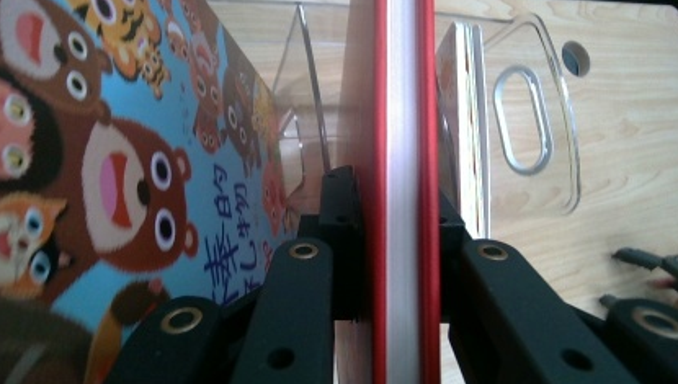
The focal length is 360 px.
From the viewpoint of this photo, point 479,299 is 6.7 centimeters away.
The distance separating the red book at pixel 401,159 and point 450,128 is roughly 17.5 centimeters.
Point 446,105 appears at a camera distance of 23.9 centimeters.
In the comparison between point 139,200 and the red book at pixel 401,159, the closer to the camera is the red book at pixel 401,159.
From where the picture was taken, point 311,87 is about 19.9 centimeters away.
Depth-wise, of point 392,160 and point 191,170, the nearer is point 392,160.
The photo places point 450,128 at a depth of 23.2 centimeters.
